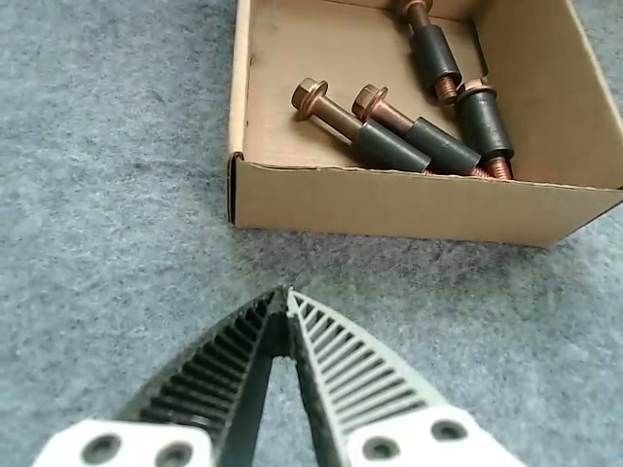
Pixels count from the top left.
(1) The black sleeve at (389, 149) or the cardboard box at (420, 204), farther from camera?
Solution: the black sleeve
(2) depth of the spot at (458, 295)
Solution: 18.7 cm
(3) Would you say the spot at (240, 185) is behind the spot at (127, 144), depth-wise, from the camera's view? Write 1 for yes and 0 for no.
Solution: 0
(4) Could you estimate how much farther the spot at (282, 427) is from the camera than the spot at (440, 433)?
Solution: 7.9 cm
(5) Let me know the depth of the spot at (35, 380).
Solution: 14.9 cm
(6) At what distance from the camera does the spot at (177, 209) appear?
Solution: 18.5 cm
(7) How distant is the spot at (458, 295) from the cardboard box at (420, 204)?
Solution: 4.7 cm
